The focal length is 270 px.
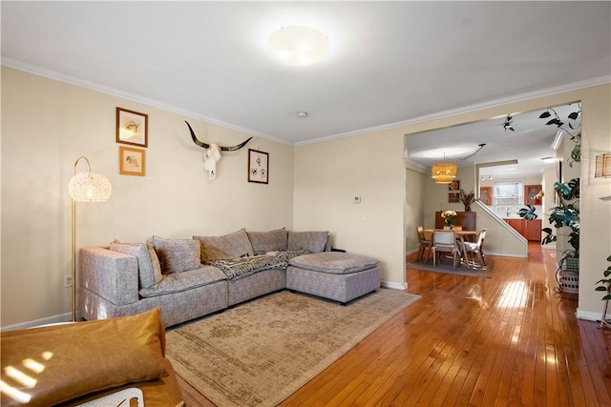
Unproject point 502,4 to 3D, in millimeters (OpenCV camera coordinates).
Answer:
(1346, -1362, 1864)

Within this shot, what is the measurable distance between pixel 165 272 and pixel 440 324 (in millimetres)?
3148

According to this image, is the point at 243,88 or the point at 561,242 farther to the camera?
the point at 561,242

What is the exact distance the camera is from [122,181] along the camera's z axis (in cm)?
332

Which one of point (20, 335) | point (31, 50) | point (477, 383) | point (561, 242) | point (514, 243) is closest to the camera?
point (20, 335)

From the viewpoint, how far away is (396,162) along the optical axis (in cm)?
439

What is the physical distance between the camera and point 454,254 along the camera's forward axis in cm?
556

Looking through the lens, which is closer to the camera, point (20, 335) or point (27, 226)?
point (20, 335)

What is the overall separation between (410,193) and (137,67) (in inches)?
269

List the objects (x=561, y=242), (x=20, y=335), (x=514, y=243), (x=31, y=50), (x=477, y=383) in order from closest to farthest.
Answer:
(x=20, y=335)
(x=477, y=383)
(x=31, y=50)
(x=561, y=242)
(x=514, y=243)

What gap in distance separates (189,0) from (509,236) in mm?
8541

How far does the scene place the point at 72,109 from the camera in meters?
2.97

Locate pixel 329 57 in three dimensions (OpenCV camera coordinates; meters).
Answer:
(0.23, -1.35, 2.53)

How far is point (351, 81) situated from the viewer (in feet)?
9.81

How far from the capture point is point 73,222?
9.30 ft

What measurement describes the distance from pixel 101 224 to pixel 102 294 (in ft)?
3.08

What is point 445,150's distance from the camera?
6.17 m

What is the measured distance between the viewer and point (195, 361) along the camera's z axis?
2.22 meters

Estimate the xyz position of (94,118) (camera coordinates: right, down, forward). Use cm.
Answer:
(-241, -97, 312)

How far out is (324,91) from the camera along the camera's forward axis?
128 inches

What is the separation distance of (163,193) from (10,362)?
3.12 meters

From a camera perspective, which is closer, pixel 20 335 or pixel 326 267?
pixel 20 335

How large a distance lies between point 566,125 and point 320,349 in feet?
17.1
